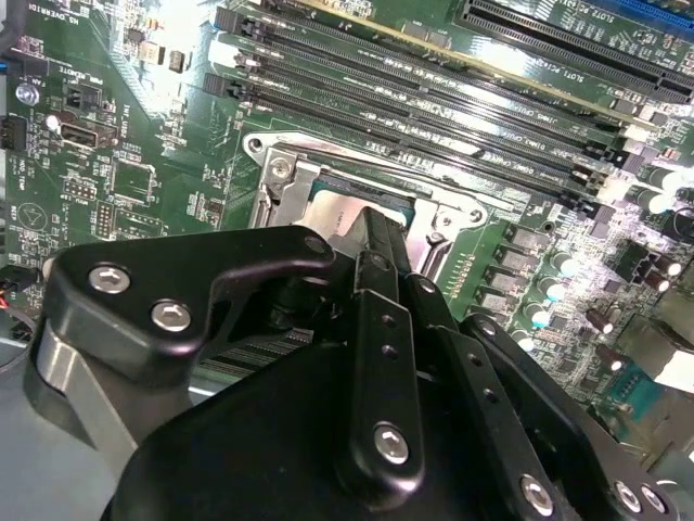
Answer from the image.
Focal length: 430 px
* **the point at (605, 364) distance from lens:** 202 millimeters.
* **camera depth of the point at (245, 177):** 177 millimeters.
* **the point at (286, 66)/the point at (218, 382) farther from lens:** The point at (218, 382).
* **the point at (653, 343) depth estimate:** 186 millimeters.
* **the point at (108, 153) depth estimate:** 174 millimeters.
